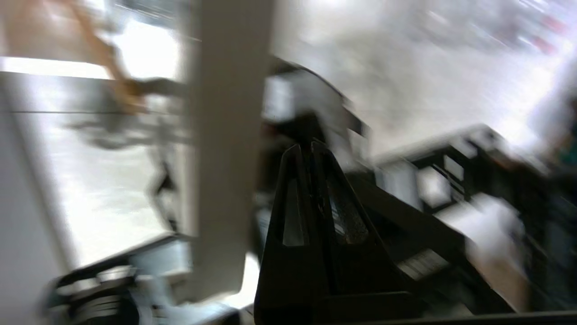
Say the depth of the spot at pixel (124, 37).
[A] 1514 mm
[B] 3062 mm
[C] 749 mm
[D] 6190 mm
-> [C] 749 mm
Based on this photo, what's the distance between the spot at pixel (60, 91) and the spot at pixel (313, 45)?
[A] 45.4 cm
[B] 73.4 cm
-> [B] 73.4 cm
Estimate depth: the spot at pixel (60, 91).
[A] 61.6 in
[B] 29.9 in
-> [B] 29.9 in
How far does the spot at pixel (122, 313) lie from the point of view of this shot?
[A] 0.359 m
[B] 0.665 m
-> [A] 0.359 m
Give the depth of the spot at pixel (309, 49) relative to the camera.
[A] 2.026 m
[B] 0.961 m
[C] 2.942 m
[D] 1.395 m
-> [B] 0.961 m
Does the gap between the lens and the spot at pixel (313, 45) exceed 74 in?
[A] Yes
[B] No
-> [B] No
